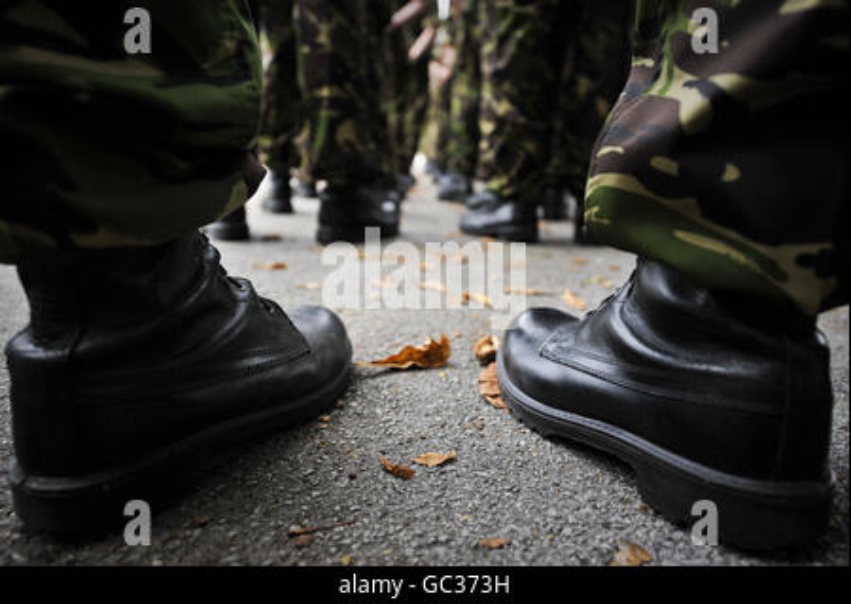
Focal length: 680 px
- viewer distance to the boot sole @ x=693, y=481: 47.3 cm
